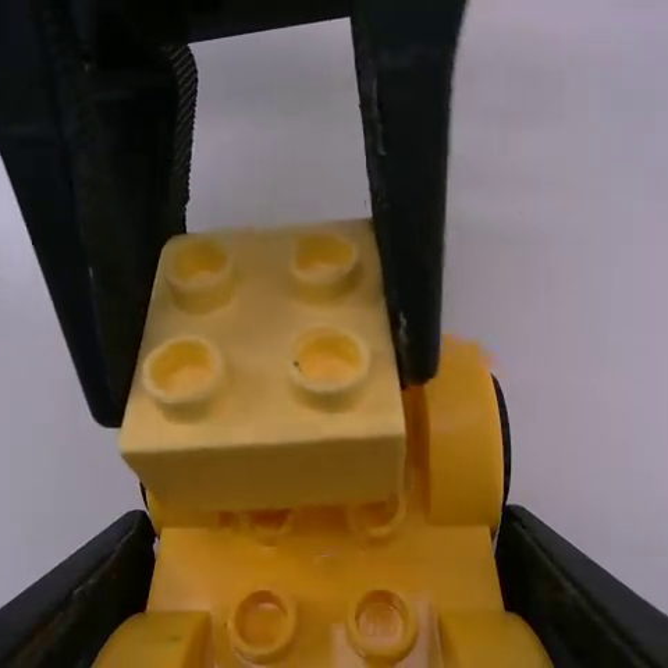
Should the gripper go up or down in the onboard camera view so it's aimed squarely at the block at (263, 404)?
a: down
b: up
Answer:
b
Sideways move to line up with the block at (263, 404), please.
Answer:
0.008 m left
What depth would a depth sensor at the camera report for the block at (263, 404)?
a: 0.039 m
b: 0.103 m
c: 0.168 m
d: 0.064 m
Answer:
d
